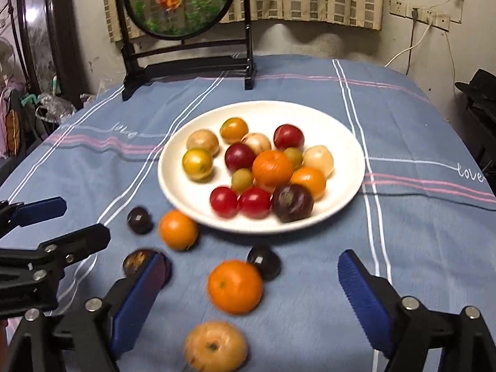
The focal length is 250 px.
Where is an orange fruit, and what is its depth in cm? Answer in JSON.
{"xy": [235, 286], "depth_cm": 17.0}
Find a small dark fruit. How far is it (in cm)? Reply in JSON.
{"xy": [139, 221], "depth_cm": 24.2}
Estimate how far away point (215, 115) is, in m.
0.370
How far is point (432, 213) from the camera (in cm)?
23.0
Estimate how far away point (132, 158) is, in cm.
35.6
